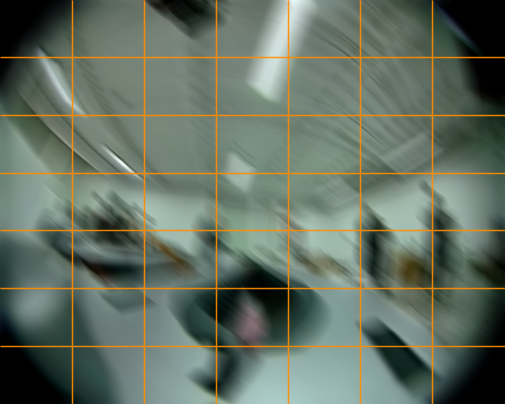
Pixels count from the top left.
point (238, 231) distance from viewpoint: 4.1 m
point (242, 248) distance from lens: 4.0 m
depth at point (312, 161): 2.5 m
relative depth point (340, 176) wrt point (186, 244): -0.6 m
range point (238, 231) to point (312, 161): 3.2 m
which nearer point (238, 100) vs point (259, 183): point (238, 100)
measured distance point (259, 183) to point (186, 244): 3.1 m
